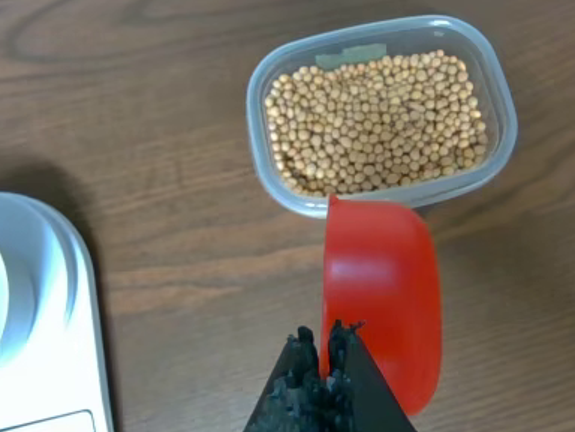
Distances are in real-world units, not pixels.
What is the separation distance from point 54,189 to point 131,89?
0.098 meters

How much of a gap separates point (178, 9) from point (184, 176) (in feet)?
0.487

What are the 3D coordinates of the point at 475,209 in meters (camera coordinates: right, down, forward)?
(0.136, -0.005, 0.344)

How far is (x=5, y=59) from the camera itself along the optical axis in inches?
16.21

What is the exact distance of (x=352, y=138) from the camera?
1.015ft

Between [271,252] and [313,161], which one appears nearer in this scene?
[313,161]

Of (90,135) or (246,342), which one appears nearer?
(246,342)

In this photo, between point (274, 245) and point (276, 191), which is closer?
point (276, 191)

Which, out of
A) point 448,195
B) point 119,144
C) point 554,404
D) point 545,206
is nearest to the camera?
point 448,195

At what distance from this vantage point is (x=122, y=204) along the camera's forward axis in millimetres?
370

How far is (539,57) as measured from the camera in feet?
1.201

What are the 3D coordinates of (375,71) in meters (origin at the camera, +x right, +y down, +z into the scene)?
(0.059, -0.098, 0.323)

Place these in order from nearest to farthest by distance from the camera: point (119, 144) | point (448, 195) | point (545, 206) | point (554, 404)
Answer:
1. point (448, 195)
2. point (554, 404)
3. point (545, 206)
4. point (119, 144)

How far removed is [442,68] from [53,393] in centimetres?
33.2

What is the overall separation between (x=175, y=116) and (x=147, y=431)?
22.8 centimetres

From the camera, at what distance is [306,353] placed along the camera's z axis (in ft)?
0.280

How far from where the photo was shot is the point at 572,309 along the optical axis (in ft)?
1.056

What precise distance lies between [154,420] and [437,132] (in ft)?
0.877

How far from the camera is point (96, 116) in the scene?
390mm

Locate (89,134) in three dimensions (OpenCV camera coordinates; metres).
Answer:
(-0.156, -0.064, 0.387)

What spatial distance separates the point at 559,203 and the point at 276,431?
0.340 metres

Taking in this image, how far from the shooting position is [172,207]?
1.202 feet

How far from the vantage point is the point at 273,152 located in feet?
0.990
